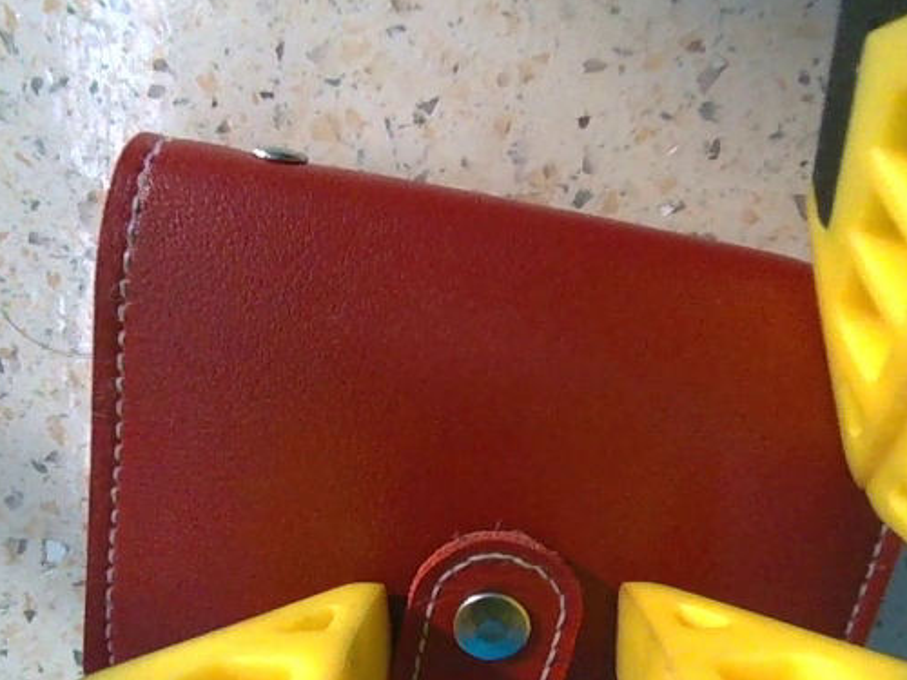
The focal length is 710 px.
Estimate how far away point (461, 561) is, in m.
0.086
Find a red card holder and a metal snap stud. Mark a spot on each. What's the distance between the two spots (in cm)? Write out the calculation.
Red card holder: at (356, 370), depth ≈ 8.3 cm
Metal snap stud: at (494, 628), depth ≈ 8.7 cm
Offset in the image plane ≈ 3.6 cm
Depth offset = 8.7 − 8.3 = 0.4 cm
Distance = √(offset in the image plane² + depth offset²) = √(3.6² + 0.4²) = 3.6 cm
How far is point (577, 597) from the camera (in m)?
0.087
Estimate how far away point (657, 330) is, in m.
0.084
